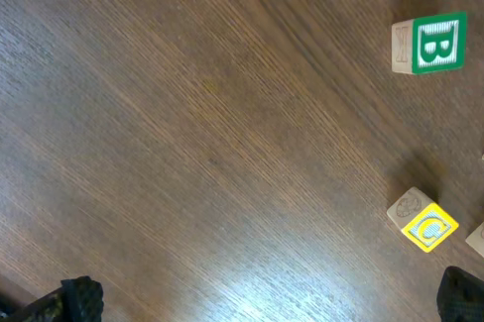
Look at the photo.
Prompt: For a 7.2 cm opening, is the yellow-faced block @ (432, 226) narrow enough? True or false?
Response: True

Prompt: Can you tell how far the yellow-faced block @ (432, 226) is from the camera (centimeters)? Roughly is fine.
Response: 22 cm

